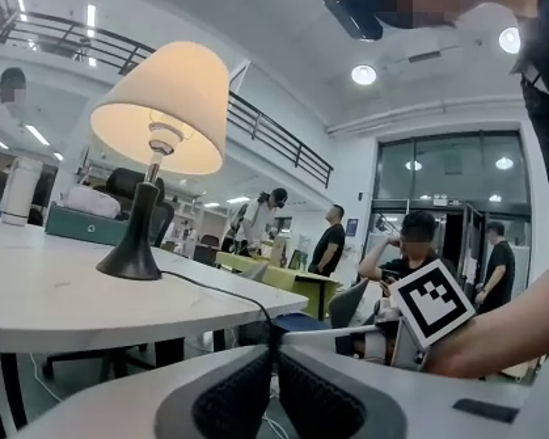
The depth of the spot at (319, 147) minus the depth of the spot at (419, 295) comes out to 4.88 m.
Between the spot at (197, 253) and the spot at (287, 102), the one closer to the camera is the spot at (197, 253).
The image puts the spot at (317, 232) at a depth of 4.87 m.
The spot at (329, 97) appears at a camera distance of 4.76 m.
The distance between the lens and the spot at (436, 143) is 3.65 m.
distance from the spot at (436, 143) to the spot at (319, 147) is roughly 2.82 m
